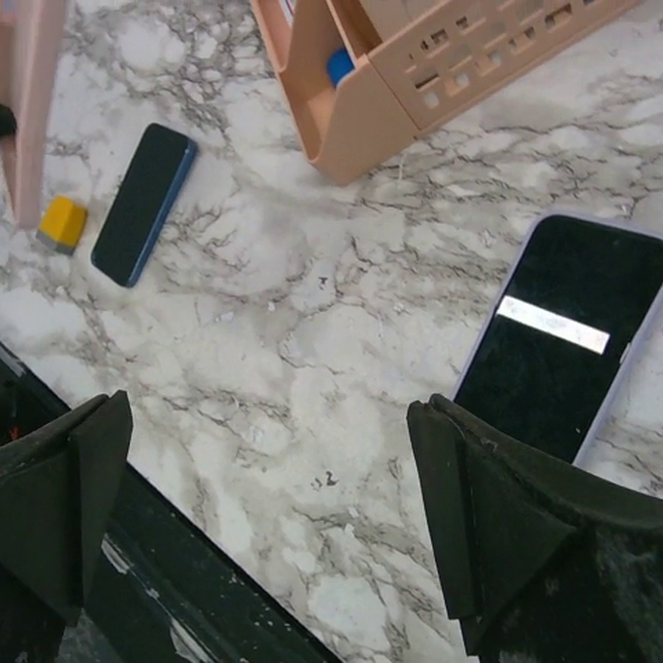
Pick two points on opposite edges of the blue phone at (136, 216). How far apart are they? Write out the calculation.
Physical span ≈ 14.4 cm
Opposite edges: (109, 276), (175, 131)
Span in the image = √((175 - 109)² + (276 - 131)²) = 159 px
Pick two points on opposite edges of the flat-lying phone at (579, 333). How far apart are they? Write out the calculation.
Physical span ≈ 7.3 cm
Opposite edges: (500, 293), (631, 359)
Span in the image = √((631 - 500)² + (359 - 293)²) = 147 px
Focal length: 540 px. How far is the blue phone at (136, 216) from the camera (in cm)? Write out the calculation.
Depth = focal length × physical span / span in the image = 540 × 14.4 / 159 = 48.9 cm
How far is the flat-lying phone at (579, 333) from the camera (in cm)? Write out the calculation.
Depth = focal length × physical span / span in the image = 540 × 7.3 / 147 = 26.8 cm
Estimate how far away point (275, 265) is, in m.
0.41
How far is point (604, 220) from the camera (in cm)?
28.7
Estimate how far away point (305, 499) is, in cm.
36.8
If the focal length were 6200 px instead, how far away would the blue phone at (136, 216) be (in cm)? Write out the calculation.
Depth = focal length × physical span / span in the image = 6200 × 14.4 / 159 = 561.5 cm
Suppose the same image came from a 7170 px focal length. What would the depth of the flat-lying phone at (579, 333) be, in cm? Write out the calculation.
Depth = focal length × physical span / span in the image = 7170 × 7.3 / 147 = 356.1 cm
